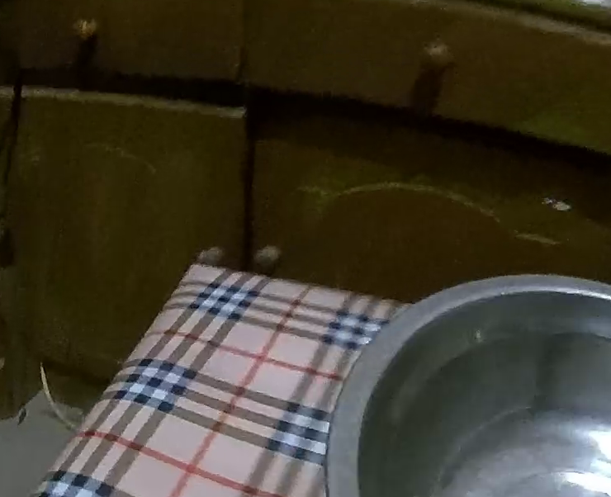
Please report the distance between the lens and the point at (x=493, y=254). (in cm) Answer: It's about 55.8 centimetres away.
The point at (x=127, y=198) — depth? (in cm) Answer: 67.4 centimetres.
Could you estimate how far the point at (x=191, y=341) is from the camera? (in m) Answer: 0.395 metres or so.
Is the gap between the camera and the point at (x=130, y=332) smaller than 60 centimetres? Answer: No
